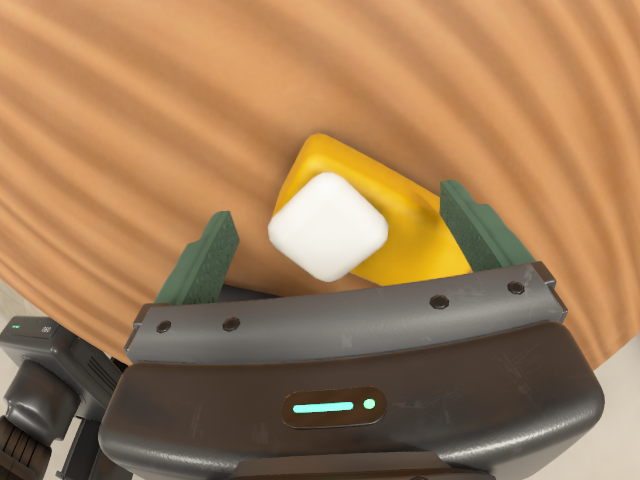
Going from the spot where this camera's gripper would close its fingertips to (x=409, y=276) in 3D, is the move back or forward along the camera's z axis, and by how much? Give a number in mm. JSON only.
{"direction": "forward", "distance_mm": 27}

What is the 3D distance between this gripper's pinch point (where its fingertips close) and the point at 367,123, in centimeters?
7.4

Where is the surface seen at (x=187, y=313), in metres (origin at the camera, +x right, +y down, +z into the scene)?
(-0.036, 0.020, 0.080)

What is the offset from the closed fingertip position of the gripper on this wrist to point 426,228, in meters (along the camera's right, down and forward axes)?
(0.052, 0.009, 0.008)

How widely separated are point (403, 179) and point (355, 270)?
0.07 m

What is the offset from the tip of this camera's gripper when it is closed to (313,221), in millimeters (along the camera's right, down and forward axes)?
(-11, 7, -19)

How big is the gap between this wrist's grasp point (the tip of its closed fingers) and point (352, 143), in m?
0.07

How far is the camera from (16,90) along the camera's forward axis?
16.5 centimetres

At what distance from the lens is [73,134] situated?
0.19 meters

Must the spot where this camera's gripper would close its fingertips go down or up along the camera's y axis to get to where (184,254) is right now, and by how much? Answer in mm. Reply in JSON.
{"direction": "down", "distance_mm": 22}

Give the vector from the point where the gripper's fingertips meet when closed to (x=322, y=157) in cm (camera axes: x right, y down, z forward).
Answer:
(-0.7, -2.6, -0.7)

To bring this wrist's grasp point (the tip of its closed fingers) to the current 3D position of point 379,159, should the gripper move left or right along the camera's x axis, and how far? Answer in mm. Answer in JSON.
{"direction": "right", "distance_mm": 33}

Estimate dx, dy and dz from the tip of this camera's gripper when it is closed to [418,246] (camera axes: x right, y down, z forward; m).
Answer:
(0.049, 0.019, 0.014)

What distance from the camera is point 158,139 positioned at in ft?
0.66

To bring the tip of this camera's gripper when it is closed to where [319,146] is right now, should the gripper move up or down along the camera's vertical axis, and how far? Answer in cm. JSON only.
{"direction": "up", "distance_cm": 3.6}

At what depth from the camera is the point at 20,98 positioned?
6.68 inches

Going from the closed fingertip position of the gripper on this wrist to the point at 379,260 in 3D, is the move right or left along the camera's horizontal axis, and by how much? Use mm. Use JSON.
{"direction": "right", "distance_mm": 27}

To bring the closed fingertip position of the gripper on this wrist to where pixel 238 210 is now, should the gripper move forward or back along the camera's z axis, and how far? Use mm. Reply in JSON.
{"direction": "forward", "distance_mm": 71}

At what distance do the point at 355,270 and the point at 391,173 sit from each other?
0.07 metres

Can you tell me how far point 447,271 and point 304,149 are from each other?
0.12 m
